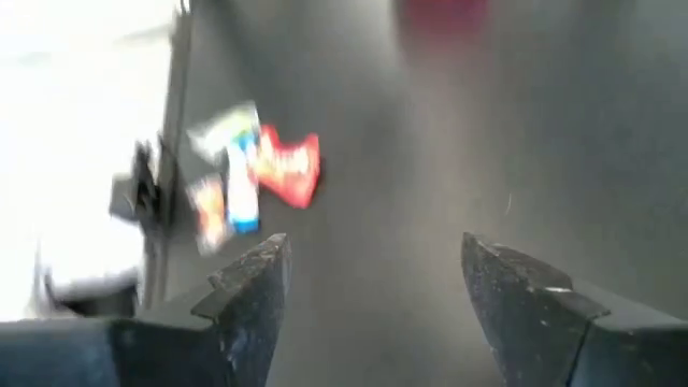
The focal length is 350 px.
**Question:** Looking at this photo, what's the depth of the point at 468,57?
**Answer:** roughly 38.2 cm

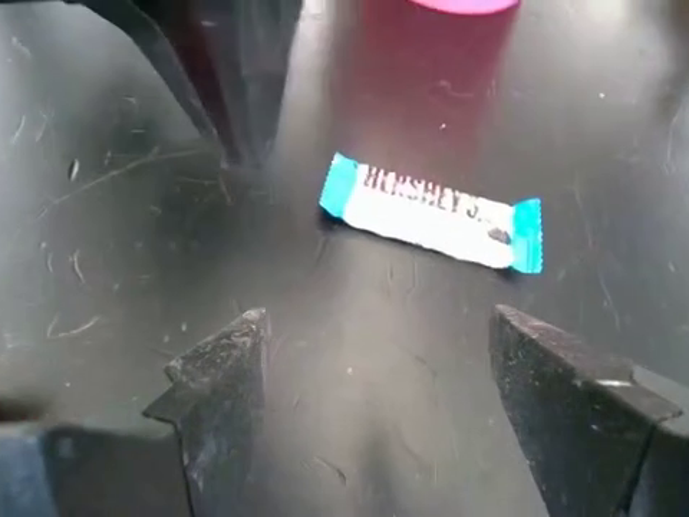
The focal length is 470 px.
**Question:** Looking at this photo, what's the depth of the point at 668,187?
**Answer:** roughly 23.6 cm

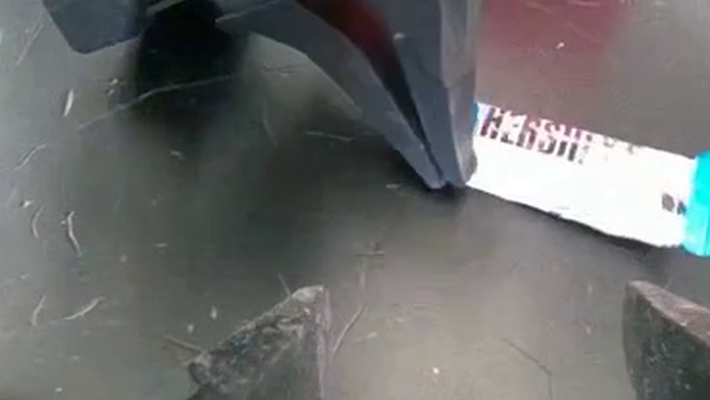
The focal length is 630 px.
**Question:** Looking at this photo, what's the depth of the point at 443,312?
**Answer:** roughly 17.6 cm

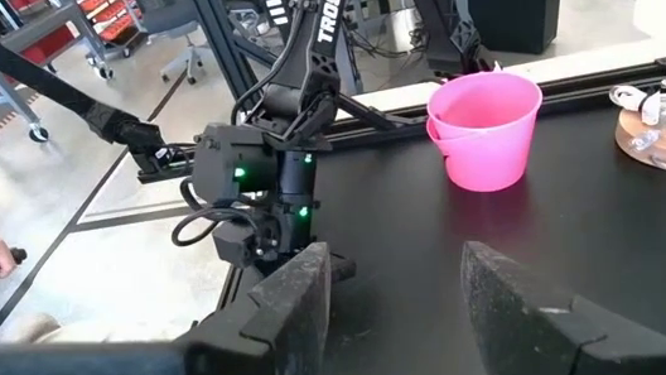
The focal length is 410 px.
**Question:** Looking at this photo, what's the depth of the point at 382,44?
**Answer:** roughly 294.3 cm

